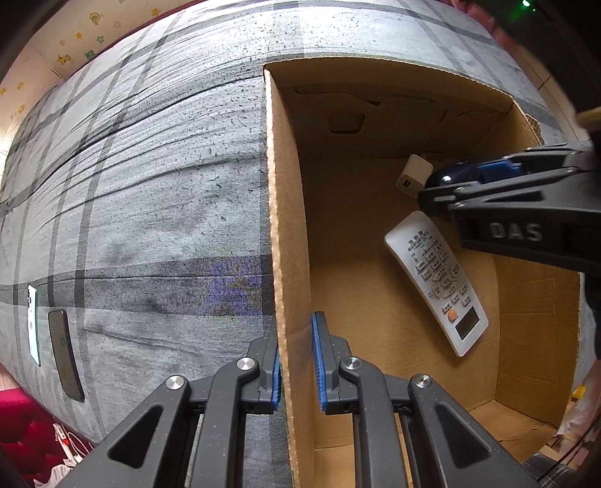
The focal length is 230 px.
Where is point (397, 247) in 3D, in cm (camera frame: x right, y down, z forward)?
(7.8, -0.9, 16.6)

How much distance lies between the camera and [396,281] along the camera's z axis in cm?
18.4

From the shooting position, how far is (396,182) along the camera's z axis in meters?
0.192

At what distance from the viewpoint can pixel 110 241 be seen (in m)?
0.223

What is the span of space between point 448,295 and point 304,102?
188 millimetres

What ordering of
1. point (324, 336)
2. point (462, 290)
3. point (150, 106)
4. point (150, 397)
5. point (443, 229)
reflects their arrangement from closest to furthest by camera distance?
point (150, 397)
point (324, 336)
point (462, 290)
point (443, 229)
point (150, 106)

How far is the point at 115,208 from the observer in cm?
23.2

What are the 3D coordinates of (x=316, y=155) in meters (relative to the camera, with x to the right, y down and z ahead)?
(0.019, -0.098, 0.201)

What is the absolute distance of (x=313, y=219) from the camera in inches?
7.78

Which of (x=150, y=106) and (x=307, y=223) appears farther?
(x=150, y=106)

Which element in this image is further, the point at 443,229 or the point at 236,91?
the point at 236,91

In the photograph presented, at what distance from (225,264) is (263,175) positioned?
0.092m

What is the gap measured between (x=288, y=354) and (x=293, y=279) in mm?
34

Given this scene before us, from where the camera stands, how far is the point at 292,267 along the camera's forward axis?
0.329 ft

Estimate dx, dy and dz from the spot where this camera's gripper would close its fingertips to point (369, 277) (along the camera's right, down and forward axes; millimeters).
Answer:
(61, -20, 56)

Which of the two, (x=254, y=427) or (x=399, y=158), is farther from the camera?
(x=399, y=158)

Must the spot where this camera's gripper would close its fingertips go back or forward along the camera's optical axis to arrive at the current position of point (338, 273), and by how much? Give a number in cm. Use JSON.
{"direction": "forward", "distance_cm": 5.9}

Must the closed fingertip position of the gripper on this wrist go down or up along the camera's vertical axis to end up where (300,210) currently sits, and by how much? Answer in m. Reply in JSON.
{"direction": "up", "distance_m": 0.063}

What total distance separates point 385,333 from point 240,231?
0.156 meters

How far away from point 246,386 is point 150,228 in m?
0.225

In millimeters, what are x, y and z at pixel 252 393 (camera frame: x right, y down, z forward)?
(-15, 46, 68)

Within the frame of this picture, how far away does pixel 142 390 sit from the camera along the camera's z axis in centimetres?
18.7

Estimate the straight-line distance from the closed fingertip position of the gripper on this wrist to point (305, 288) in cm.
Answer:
2.3

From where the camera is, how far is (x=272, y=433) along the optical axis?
0.553 feet

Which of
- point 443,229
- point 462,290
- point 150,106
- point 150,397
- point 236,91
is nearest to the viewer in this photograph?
point 150,397

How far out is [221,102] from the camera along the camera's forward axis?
0.236 meters

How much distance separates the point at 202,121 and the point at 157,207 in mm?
122
